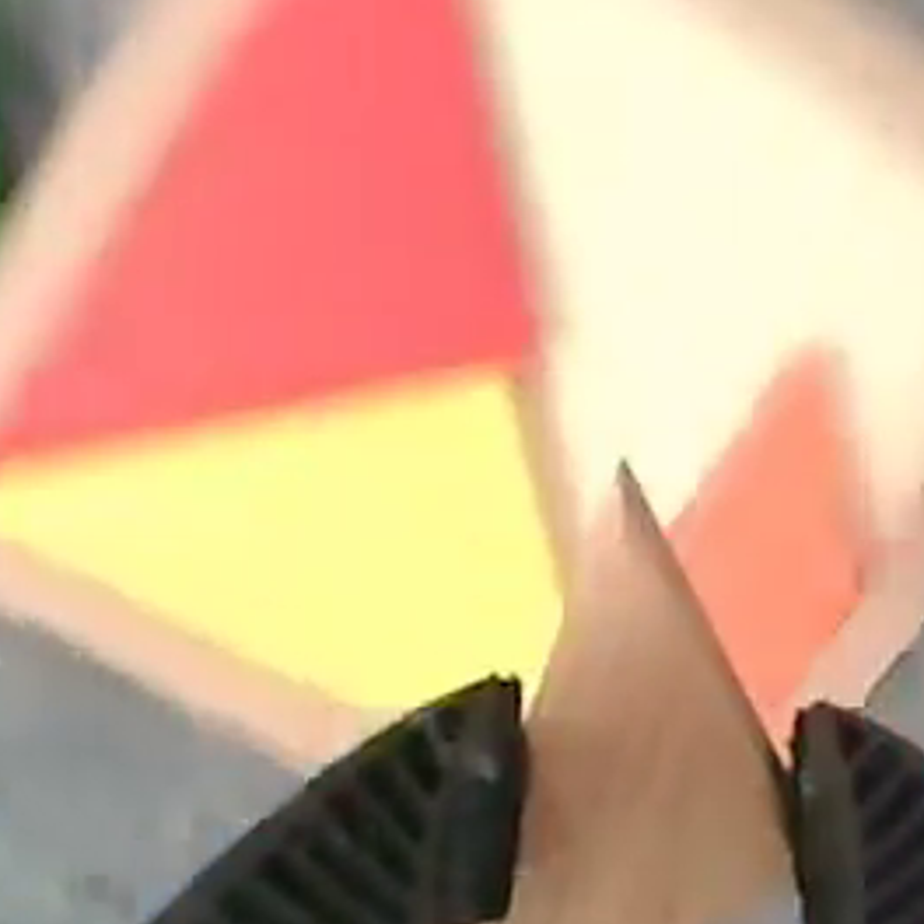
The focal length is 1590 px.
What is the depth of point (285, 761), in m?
0.21
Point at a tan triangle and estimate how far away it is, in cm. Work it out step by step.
Position in the image: (631, 593)
Endpoints: (532, 749), (782, 828)
Apparent size = sqrt((782 - 532)^2 + (828 - 749)^2) = 262 px
Actual size: about 2.1 cm
Depth = focal length * actual size / apparent size = 1590 * 2.1 / 262 = 12.7 cm
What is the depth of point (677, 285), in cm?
19.9
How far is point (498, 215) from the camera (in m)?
0.19
